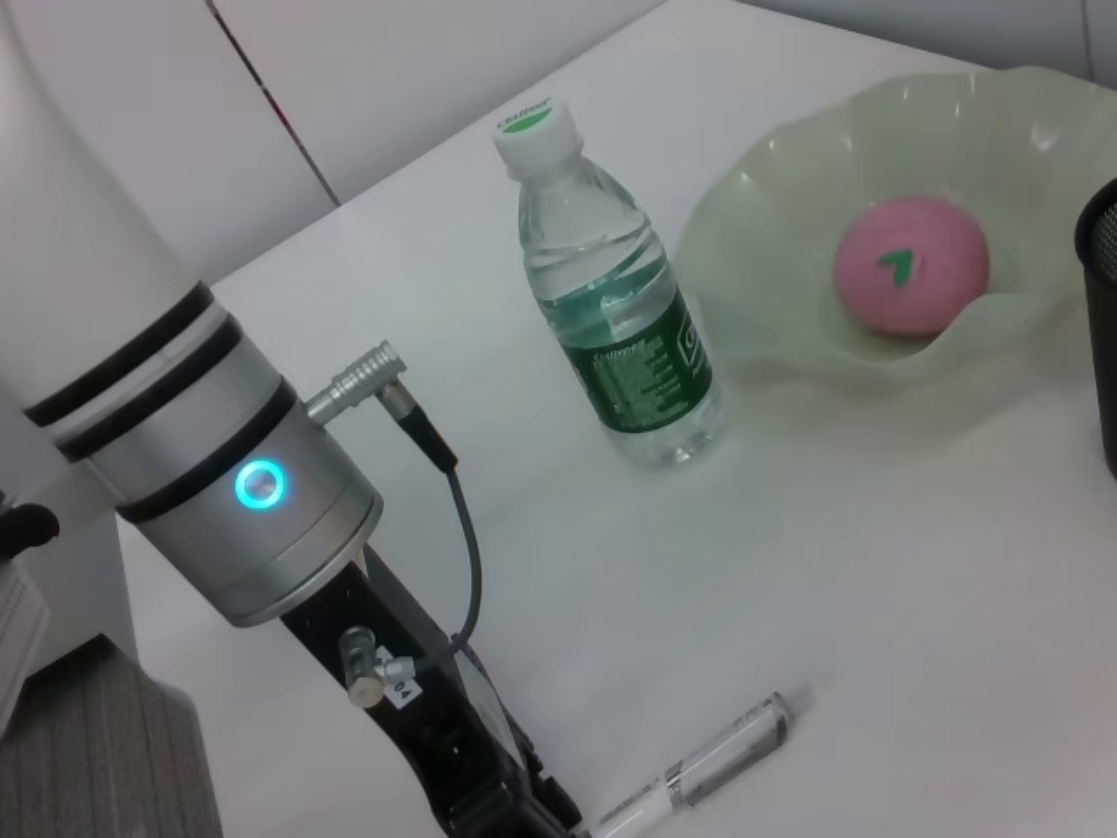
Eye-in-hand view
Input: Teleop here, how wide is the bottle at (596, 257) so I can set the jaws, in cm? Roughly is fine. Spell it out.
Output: six centimetres
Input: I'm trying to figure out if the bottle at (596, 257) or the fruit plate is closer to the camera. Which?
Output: the bottle
